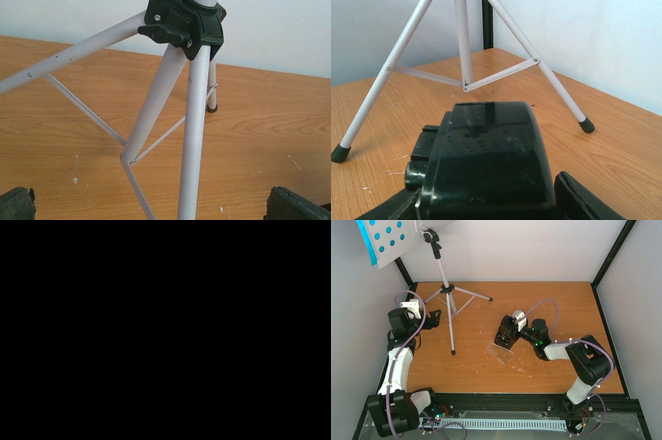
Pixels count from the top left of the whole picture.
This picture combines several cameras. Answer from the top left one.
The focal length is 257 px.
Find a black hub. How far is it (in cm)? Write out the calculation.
Location: (190, 25)
Edges: (148, 4), (223, 41)
Apparent size = √((223 − 148)² + (41 − 4)²) = 84 px
Actual size ≈ 5.6 cm
Distance from the camera = focal length × actual size / apparent size = 257 × 5.6 / 84 = 17.1 cm
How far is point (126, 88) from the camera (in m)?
0.464
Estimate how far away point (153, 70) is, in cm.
52.0
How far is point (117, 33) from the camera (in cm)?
19.9
